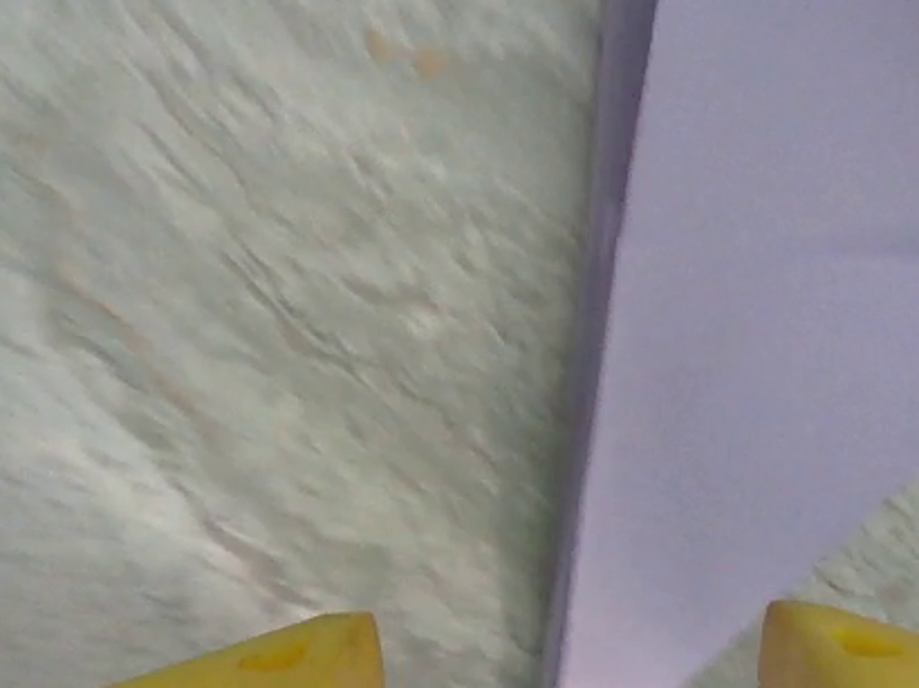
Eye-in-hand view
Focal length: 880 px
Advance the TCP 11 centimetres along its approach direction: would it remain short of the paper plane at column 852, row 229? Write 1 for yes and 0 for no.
0
